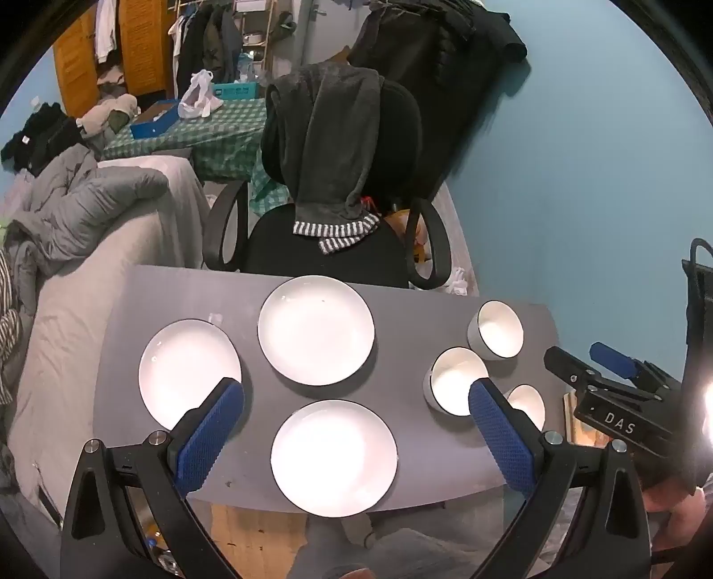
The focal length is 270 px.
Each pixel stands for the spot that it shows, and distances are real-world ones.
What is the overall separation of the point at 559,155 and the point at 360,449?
80.5cm

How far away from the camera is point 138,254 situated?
2.243 ft

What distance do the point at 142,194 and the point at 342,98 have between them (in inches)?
28.05

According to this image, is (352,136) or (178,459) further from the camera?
(352,136)

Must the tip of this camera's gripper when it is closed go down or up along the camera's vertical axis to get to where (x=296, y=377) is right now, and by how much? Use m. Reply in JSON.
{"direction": "down", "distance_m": 0.071}

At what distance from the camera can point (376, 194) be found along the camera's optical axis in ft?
2.701

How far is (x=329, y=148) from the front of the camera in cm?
66.1

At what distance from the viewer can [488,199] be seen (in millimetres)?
830

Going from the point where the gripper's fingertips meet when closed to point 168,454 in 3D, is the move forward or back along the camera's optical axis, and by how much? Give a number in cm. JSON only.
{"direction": "back", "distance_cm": 7.1}

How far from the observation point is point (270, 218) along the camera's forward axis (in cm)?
77.7

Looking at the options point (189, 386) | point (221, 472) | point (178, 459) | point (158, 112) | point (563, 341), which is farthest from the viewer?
point (158, 112)

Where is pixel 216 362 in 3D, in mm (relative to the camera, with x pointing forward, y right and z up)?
(362, -206, -91)

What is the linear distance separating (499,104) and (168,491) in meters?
1.121

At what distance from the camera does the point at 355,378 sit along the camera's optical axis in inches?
16.06

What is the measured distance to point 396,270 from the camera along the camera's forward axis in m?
0.787

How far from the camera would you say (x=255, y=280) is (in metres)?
0.445

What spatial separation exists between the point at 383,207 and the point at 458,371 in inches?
39.01

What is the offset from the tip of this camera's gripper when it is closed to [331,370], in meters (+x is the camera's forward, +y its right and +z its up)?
(0.260, -0.034, -0.067)

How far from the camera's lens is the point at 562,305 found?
0.532 metres

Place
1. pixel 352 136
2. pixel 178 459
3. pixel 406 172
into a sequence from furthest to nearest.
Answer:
pixel 406 172 → pixel 352 136 → pixel 178 459

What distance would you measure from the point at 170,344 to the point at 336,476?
0.314m

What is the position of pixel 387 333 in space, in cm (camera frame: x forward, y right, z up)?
(45.2, 5.5, -5.4)

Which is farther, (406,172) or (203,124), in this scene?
(203,124)

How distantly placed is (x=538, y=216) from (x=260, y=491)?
2.856 ft

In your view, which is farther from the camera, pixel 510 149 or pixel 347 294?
pixel 510 149

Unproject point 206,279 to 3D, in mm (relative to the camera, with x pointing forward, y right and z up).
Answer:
(426, -259, 39)

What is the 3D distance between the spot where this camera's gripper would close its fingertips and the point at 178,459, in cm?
9.0
